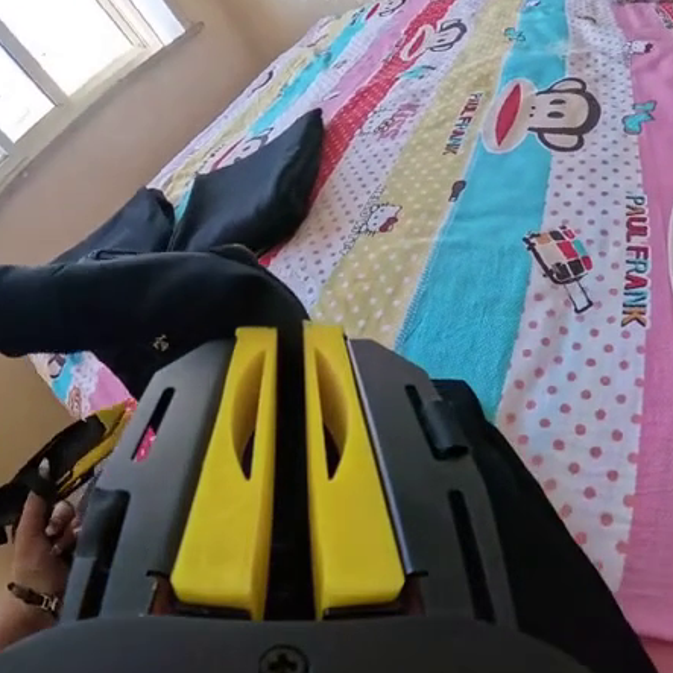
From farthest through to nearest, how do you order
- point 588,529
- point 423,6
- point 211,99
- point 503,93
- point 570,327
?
point 211,99, point 423,6, point 503,93, point 570,327, point 588,529

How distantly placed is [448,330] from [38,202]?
4.854 feet

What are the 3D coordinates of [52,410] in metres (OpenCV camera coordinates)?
(-1.065, 0.281, 1.363)

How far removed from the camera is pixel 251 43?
1.707m

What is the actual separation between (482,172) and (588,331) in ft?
0.897

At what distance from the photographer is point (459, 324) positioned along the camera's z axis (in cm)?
40.2

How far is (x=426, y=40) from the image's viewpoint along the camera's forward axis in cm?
89.5

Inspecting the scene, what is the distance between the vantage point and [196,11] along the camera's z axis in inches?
58.67

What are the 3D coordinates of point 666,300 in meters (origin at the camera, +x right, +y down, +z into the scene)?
(0.293, -0.032, 0.317)

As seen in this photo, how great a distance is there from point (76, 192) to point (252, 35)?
43.90 inches

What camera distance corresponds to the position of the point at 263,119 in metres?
1.024

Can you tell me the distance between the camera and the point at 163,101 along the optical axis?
147.6cm

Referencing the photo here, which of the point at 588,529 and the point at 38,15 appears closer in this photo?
the point at 588,529

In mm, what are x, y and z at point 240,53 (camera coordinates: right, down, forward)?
(-408, -1301, 1680)

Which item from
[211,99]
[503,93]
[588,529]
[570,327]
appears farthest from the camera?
[211,99]

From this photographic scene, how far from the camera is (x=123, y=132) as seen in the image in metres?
1.392

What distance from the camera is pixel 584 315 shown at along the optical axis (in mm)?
353

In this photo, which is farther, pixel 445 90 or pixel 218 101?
pixel 218 101

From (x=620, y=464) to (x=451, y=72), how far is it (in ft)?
2.453

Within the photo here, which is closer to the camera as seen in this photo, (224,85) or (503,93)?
(503,93)

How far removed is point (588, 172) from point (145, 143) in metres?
1.558

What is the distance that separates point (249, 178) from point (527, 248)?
0.474m

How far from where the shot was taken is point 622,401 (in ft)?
0.945
